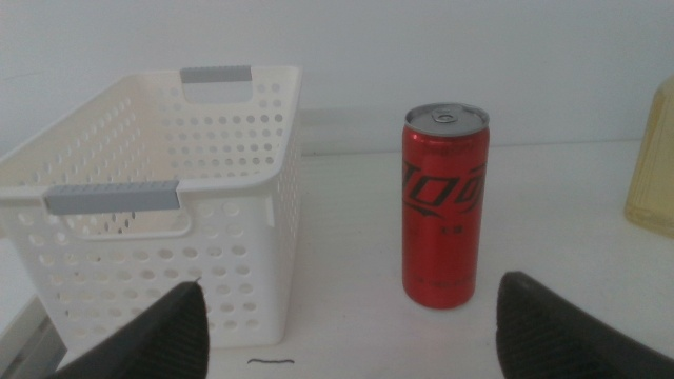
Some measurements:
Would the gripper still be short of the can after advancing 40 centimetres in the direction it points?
Nope.

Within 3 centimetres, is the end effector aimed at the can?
Nope.

